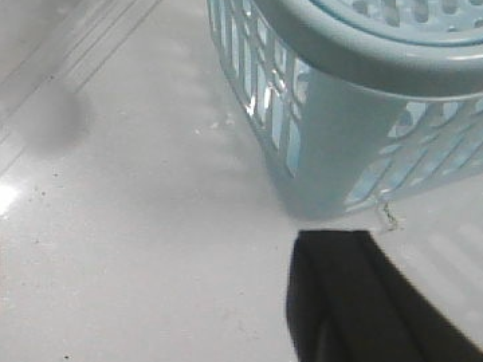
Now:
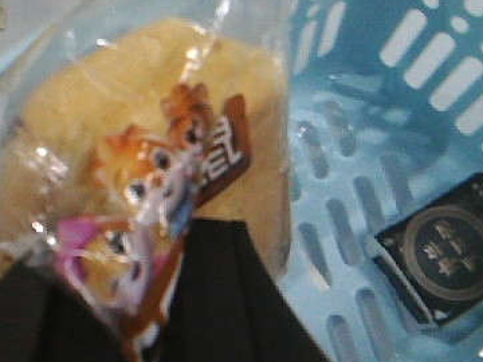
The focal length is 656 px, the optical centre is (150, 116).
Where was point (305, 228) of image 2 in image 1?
[452, 30]
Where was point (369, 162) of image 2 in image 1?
out of view
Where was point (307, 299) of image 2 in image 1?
hidden
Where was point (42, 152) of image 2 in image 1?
out of view
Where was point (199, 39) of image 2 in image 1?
out of view
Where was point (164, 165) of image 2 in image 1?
out of view
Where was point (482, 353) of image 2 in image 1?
out of view
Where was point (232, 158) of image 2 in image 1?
out of view
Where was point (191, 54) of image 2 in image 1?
out of view
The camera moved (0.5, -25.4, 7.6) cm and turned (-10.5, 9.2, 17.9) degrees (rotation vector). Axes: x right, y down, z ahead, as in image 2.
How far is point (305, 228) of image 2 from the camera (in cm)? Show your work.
Match in image 1: (452, 30)
Lens distortion: small
Without the rotation = (452, 30) rotated by (10.5, -9.2, -17.9) degrees = (287, -161)
Parallax in y = -161 - 228 = -389 px
Pixels from centre = -161 - 116 = -277 px
Depth = (focal length * move down - pixels from centre * move ahead) / parallax = (656 * (-25.4) - (-277) * 7.6) / (-389) = (-16662.4 - (-2105.2)) / (-389) = -14557.2 / (-389) = 37.4 cm
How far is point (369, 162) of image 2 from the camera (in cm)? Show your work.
Match in image 1: out of view, so can't triangulate
Depth ~ 39.0 cm
